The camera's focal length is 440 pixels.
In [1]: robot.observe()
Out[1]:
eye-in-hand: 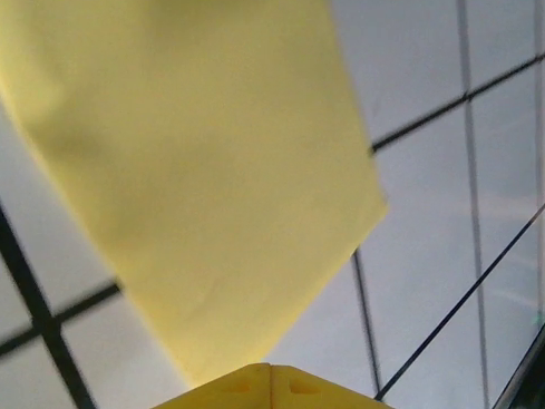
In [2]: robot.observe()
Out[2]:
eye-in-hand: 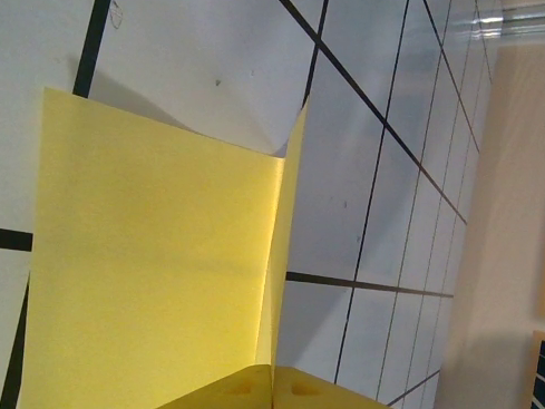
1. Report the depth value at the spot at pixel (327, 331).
23.7 centimeters.
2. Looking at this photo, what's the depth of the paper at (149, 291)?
12.3 centimeters.
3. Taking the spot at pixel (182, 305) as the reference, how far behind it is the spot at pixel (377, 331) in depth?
18.2 centimeters.
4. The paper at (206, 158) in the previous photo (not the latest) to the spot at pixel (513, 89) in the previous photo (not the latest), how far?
21.1 centimeters.
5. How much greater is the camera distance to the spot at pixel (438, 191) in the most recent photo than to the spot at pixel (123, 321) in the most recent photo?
31.4 centimeters.
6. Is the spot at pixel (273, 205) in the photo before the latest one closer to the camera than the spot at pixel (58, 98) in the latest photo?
No.
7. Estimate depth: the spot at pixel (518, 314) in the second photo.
61.1 centimeters.
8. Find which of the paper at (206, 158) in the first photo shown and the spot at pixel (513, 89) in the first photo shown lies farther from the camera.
The spot at pixel (513, 89) in the first photo shown.
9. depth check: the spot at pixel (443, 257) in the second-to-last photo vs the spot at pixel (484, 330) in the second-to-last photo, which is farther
The spot at pixel (484, 330) in the second-to-last photo.
